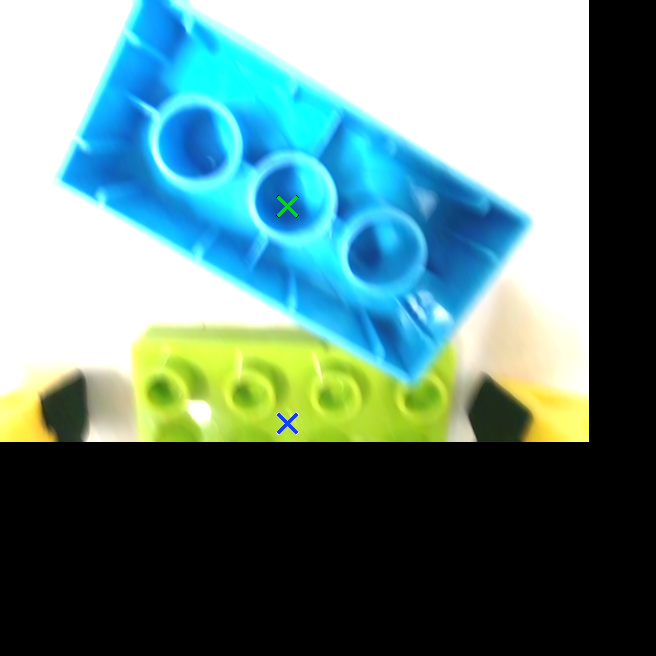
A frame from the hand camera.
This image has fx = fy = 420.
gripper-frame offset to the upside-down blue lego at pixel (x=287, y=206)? Right by 0.1 centimetres, then up by 4.5 centimetres, then forward by 0.4 centimetres.
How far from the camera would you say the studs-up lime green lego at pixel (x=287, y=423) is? 8.5 centimetres.
